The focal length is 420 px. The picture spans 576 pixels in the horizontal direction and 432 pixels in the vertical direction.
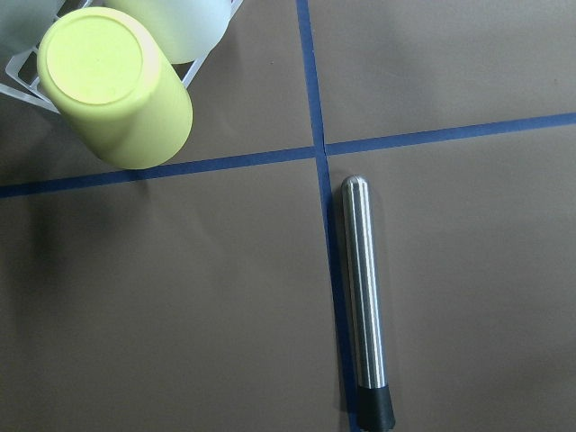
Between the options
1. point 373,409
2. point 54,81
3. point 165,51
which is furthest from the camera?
point 373,409

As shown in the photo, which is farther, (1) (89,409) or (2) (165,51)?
(1) (89,409)

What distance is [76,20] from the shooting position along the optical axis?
19.8 centimetres

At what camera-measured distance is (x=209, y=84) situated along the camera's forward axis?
0.35 meters

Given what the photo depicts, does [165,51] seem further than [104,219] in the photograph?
No

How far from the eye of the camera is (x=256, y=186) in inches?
13.96

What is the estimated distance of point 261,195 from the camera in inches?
13.97

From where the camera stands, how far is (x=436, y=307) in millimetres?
357

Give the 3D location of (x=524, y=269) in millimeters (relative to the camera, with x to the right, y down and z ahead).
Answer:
(201, 43, 356)

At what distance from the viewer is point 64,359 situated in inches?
14.11

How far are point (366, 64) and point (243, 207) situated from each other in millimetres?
159

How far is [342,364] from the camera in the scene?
0.36 metres

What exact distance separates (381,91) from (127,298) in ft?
0.91

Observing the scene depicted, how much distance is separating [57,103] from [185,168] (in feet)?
0.52

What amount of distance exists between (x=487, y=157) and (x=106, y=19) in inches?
11.84

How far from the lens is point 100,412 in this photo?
0.36 meters

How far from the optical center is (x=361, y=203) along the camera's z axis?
340 millimetres

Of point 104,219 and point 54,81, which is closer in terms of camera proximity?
point 54,81

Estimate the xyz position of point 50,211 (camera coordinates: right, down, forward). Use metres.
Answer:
(-0.202, -0.006, 0.355)

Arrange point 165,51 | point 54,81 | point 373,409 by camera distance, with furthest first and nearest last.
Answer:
point 373,409 → point 165,51 → point 54,81

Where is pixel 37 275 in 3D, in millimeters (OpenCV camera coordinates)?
(-214, 49, 357)

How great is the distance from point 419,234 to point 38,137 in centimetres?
33.4

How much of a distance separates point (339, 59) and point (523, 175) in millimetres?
183
